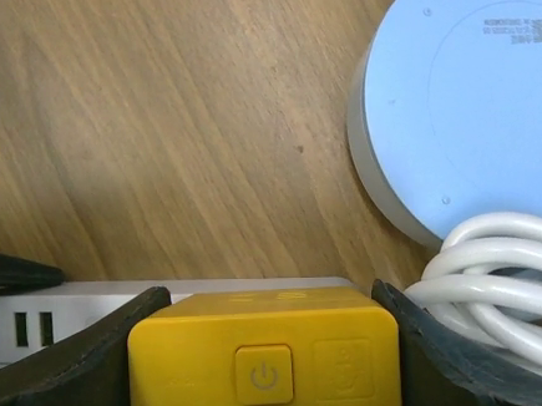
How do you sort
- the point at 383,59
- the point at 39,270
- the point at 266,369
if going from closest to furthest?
the point at 266,369 → the point at 383,59 → the point at 39,270

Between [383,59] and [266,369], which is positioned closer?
[266,369]

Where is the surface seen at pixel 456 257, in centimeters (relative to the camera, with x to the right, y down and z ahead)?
(5.7, 1.7, 14.9)

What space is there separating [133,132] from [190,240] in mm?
49

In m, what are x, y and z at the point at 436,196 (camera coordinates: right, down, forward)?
(0.052, -0.002, 0.154)

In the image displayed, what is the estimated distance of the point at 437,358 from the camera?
3.44 inches

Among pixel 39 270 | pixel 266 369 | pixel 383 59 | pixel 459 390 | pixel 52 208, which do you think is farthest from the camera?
pixel 52 208

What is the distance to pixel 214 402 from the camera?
0.337 feet

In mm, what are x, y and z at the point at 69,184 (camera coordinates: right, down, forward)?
(-82, -7, 204)

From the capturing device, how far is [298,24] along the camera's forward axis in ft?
0.644

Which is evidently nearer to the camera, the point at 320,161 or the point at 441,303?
the point at 441,303

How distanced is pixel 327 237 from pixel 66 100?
0.119 meters

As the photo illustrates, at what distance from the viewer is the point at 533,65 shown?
0.152m

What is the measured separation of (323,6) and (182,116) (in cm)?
7.0

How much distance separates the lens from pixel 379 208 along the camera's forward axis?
177mm

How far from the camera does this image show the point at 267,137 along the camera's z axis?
19.7 cm

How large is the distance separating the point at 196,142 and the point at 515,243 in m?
0.122

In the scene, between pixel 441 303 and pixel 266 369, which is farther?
pixel 441 303

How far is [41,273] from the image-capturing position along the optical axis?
18.3cm

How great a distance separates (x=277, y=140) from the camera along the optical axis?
0.645 ft

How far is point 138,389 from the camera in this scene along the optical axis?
104 millimetres
